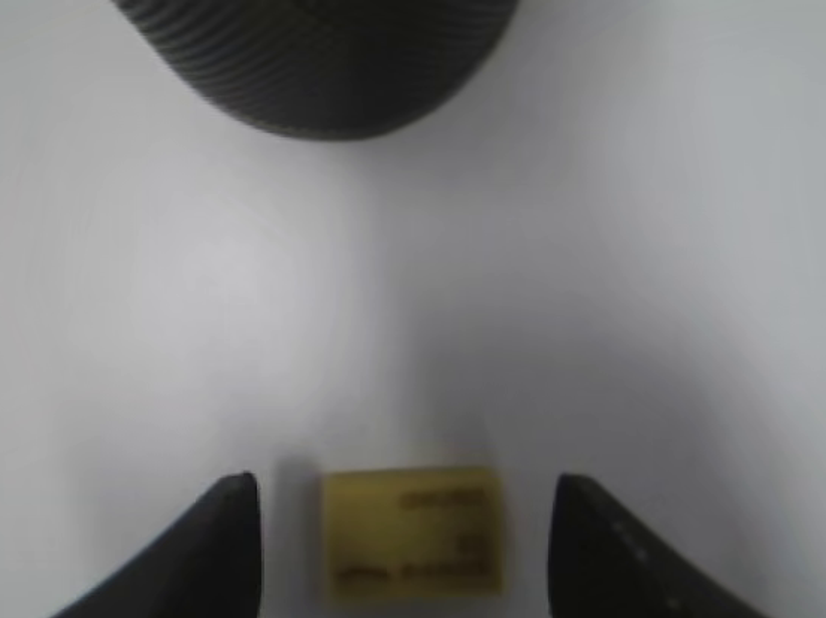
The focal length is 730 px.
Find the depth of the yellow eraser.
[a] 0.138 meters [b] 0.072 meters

a

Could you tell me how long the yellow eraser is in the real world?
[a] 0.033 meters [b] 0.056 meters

a

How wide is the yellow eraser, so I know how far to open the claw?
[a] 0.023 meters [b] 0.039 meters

a

